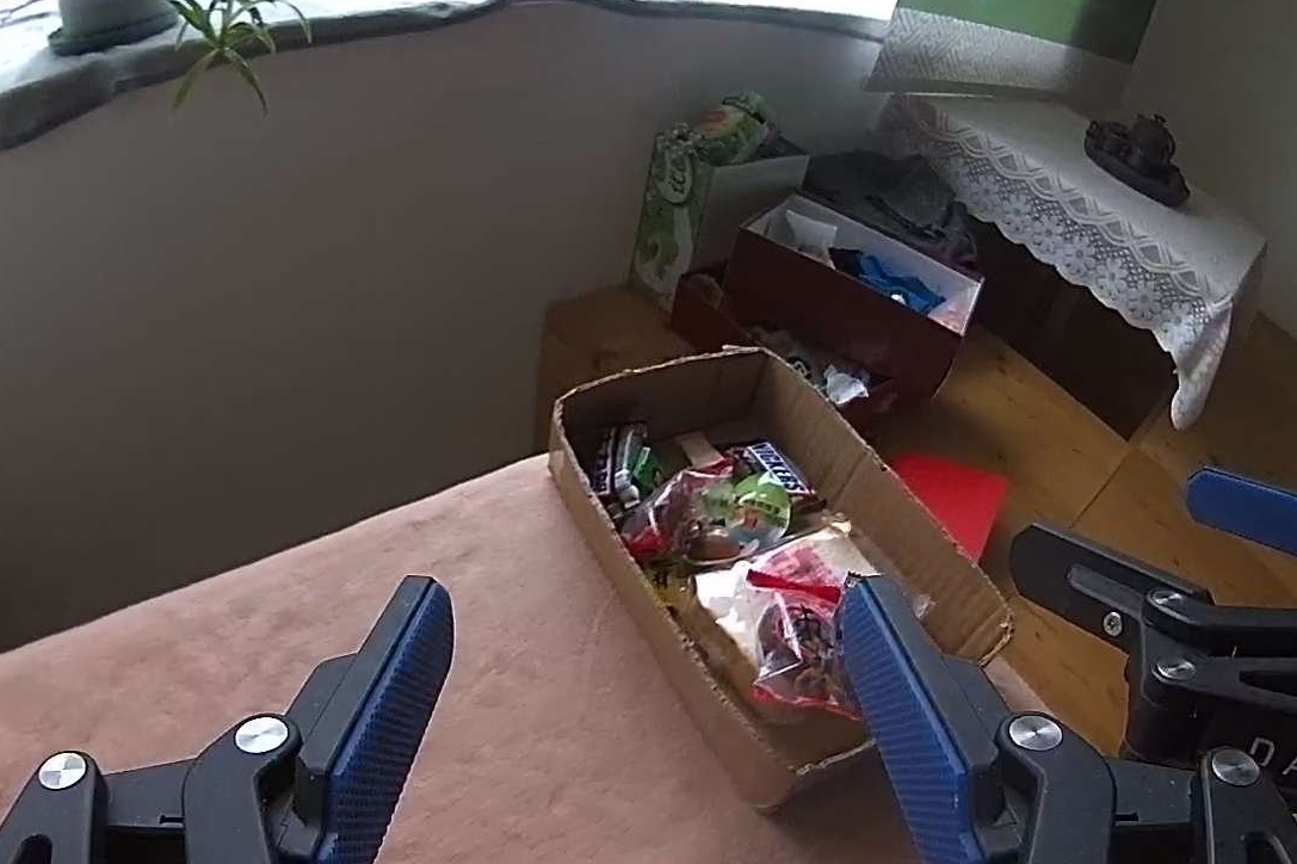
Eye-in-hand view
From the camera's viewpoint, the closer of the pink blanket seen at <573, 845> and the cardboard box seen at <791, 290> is the pink blanket.
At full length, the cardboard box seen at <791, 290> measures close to 30 cm.
